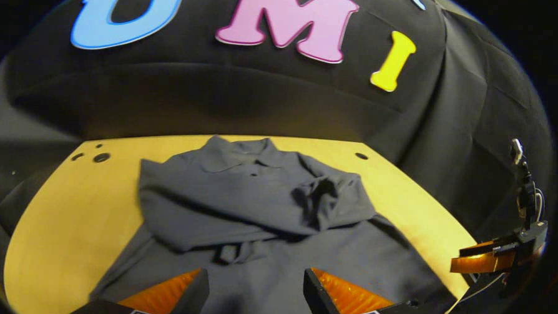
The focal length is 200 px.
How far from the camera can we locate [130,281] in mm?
144

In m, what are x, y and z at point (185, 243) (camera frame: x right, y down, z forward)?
(-0.124, 0.128, 0.220)

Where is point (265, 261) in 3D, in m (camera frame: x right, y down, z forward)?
(-0.015, 0.158, 0.234)

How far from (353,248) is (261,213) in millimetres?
169

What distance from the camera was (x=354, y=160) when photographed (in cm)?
64.1

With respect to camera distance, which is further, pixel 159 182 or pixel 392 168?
pixel 392 168

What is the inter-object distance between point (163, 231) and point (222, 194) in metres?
0.11

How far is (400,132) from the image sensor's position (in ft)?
2.61

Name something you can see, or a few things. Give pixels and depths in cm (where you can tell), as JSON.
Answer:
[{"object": "dark grey collared shirt", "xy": [246, 230], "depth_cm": 25.3}, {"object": "yellow wooden table", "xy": [65, 230]}]

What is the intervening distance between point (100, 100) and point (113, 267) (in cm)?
48.8

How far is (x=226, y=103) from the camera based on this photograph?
532 mm

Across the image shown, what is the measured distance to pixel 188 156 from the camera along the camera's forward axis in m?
0.45

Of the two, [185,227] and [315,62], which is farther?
[315,62]

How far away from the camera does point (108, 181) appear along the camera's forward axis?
1.036ft

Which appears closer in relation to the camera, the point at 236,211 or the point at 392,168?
the point at 236,211

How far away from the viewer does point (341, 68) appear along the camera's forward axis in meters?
0.55

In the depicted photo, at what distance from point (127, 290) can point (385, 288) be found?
35.8cm

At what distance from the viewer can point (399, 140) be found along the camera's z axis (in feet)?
2.65
